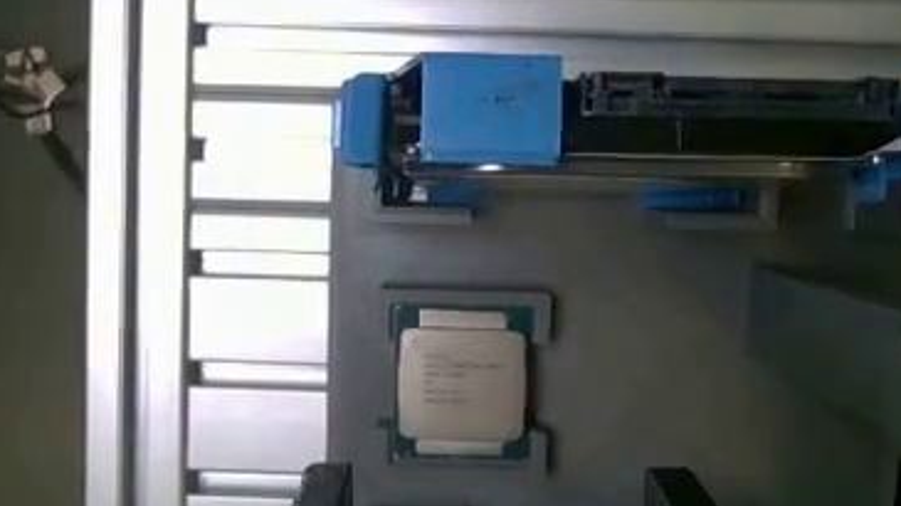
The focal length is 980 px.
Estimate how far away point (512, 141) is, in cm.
17.8
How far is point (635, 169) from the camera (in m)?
0.192
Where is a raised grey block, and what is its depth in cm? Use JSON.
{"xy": [892, 361], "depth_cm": 20.7}
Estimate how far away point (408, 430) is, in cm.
32.3
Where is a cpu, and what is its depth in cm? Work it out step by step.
Pixel: (462, 381)
Edge pixels: (398, 390), (527, 394)
Apparent size = sqrt((527 - 398)^2 + (394 - 390)^2) = 129 px
Actual size ≈ 4.2 cm
Depth = focal length * actual size / apparent size = 980 * 4.2 / 129 = 31.9 cm
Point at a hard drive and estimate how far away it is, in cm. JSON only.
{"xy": [615, 124], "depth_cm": 18.4}
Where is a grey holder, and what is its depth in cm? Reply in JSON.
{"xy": [667, 361], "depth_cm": 33.4}
